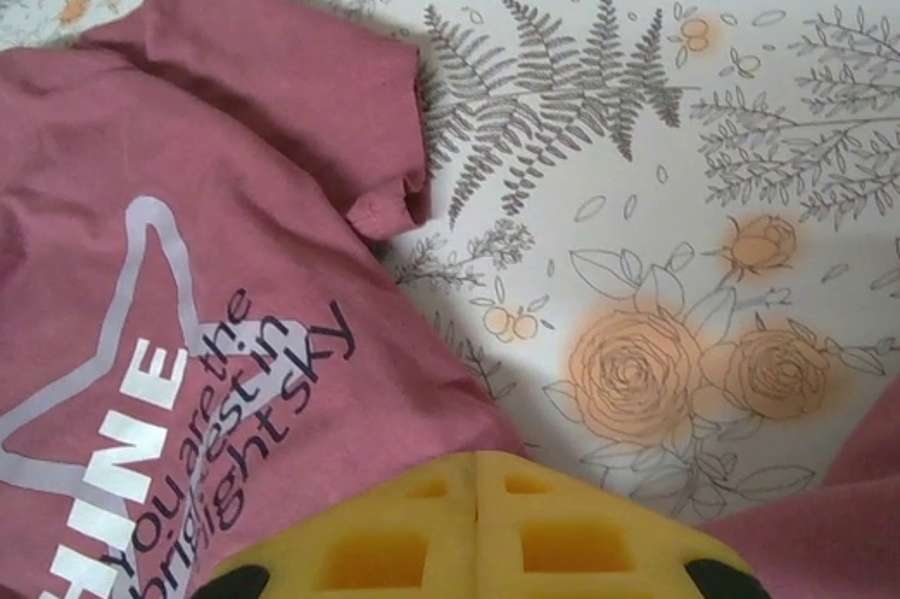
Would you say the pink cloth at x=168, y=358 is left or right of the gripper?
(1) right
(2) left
2
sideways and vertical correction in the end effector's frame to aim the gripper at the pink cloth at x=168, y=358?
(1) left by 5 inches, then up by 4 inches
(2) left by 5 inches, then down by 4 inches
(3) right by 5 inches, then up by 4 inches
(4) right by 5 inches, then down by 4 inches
2
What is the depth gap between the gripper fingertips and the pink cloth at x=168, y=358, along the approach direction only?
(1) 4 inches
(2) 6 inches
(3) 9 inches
2
